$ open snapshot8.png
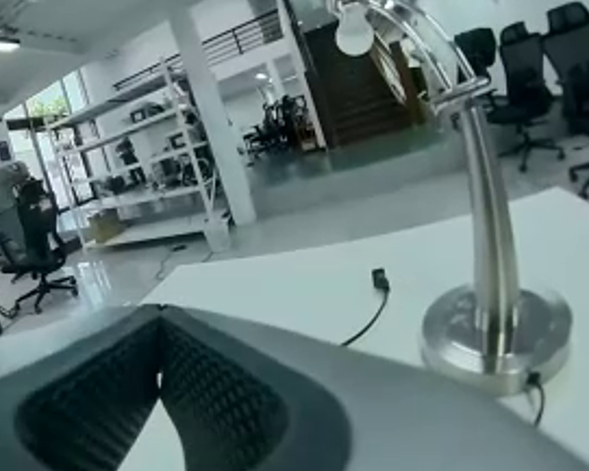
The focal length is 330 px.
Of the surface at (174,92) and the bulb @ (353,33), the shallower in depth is the bulb @ (353,33).
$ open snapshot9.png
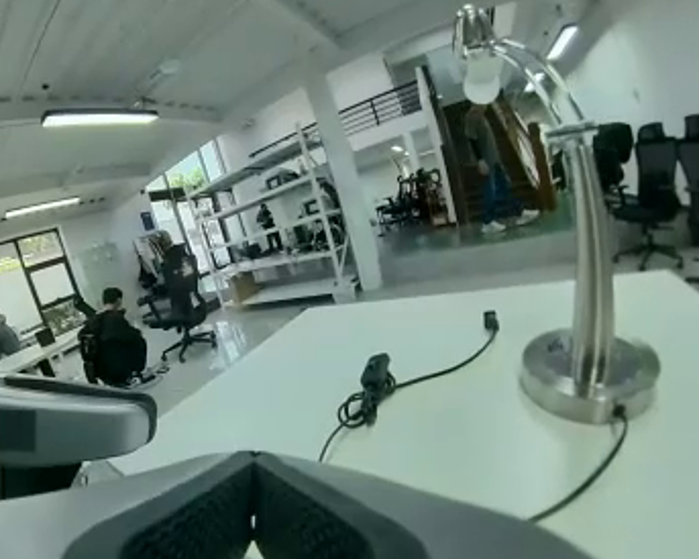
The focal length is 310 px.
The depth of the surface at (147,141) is 3.6 meters.
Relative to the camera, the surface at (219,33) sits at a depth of 2.2 meters.
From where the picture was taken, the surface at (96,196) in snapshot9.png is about 3.8 meters away.
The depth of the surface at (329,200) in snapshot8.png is 3.7 meters.
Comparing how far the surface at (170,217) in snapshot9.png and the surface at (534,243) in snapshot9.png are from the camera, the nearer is the surface at (534,243) in snapshot9.png.
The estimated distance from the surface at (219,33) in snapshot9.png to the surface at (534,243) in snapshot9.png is 3.6 meters.
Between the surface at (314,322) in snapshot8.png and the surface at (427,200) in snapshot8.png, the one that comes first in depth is the surface at (314,322) in snapshot8.png.
